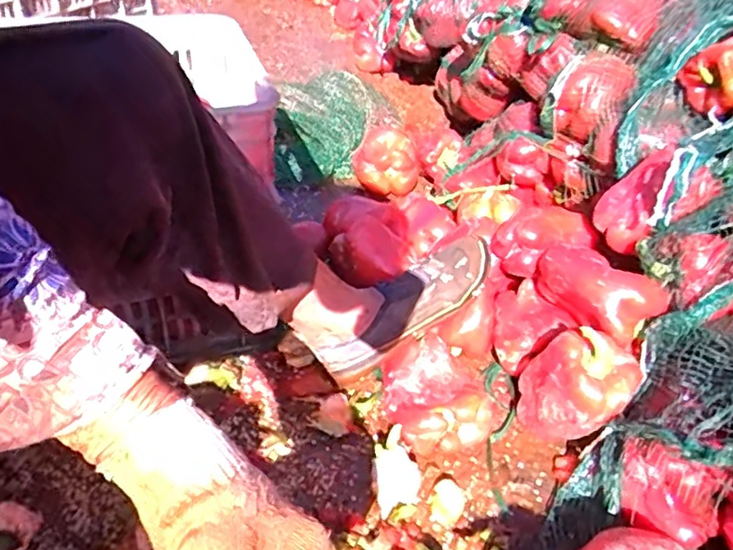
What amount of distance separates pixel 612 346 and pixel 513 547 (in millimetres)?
209

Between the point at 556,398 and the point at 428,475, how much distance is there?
0.14 meters

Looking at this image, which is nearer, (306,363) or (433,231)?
(306,363)

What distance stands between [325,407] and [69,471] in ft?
0.82

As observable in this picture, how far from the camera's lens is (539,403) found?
2.003ft

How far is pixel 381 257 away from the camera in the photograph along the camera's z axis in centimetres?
73.2

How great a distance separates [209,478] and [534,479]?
426 mm

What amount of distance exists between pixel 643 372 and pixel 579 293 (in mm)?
96

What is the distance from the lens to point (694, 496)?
527 mm

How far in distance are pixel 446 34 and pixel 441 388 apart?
830 millimetres

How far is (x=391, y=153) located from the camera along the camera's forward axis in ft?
3.23

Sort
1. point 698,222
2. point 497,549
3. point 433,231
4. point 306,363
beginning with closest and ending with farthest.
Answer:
point 497,549 → point 698,222 → point 306,363 → point 433,231

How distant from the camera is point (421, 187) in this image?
106.3cm

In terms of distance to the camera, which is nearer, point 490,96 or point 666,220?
point 666,220

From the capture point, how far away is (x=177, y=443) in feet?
0.91

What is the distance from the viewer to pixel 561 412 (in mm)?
593

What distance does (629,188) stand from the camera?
0.69 metres

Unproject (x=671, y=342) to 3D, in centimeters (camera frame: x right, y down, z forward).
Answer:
(29.3, 6.5, 58.5)

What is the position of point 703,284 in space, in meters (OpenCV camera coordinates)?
(0.327, 0.009, 0.591)

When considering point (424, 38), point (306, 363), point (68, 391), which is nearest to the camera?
point (68, 391)

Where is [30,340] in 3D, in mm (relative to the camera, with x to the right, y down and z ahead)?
(-146, 28, 257)

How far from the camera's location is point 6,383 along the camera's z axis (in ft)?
0.85
